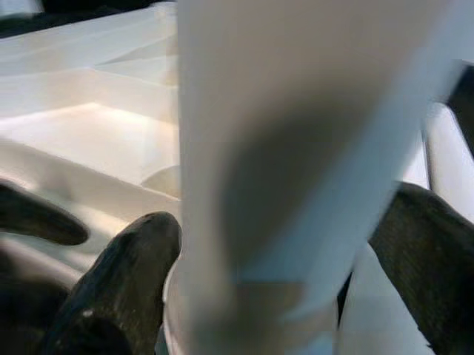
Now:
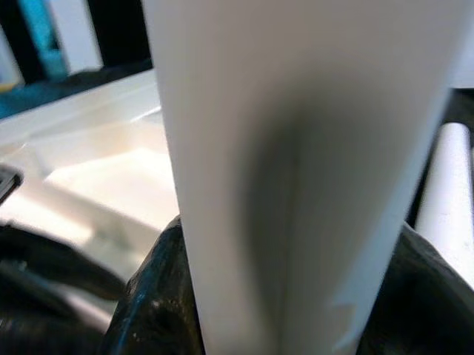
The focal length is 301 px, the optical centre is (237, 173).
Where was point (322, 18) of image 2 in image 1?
out of view
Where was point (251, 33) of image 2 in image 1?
out of view
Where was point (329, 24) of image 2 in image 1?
out of view
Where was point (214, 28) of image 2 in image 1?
out of view
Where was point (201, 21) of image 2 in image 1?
out of view
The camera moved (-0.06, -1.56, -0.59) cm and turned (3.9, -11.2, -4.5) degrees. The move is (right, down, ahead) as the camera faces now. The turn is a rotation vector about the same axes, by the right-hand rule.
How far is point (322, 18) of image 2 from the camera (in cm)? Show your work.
Match in image 1: out of view, so can't triangulate
Estimated depth ≈ 4.2 cm
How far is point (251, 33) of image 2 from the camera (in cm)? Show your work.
Match in image 1: out of view, so can't triangulate
Estimated depth ≈ 4.5 cm
